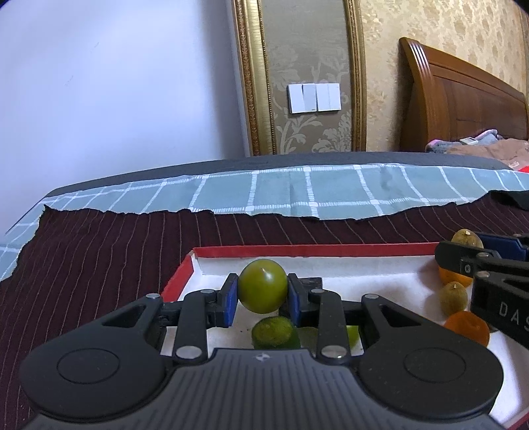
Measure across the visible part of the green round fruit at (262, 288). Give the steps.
True span: about 3.2 cm
Endpoints: (262, 259), (262, 313)
Apparent span = 313 - 259 = 54 px
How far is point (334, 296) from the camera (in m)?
0.100
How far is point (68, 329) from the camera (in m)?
0.182
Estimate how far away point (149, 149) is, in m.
0.730
